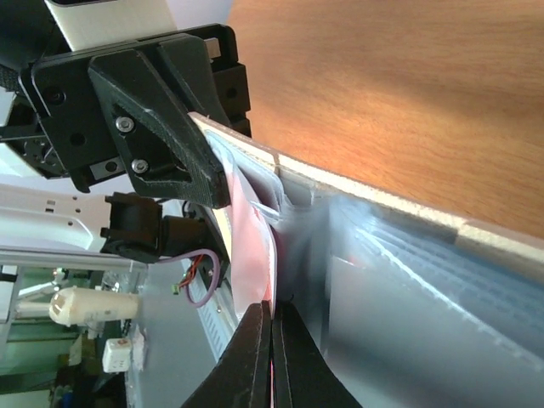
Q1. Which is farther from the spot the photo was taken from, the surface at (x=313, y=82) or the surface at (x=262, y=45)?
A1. The surface at (x=262, y=45)

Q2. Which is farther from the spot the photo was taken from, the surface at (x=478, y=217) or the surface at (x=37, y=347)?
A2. The surface at (x=37, y=347)

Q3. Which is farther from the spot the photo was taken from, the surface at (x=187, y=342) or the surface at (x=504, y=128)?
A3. The surface at (x=187, y=342)

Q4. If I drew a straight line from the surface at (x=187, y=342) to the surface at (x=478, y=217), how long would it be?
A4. 0.471 m

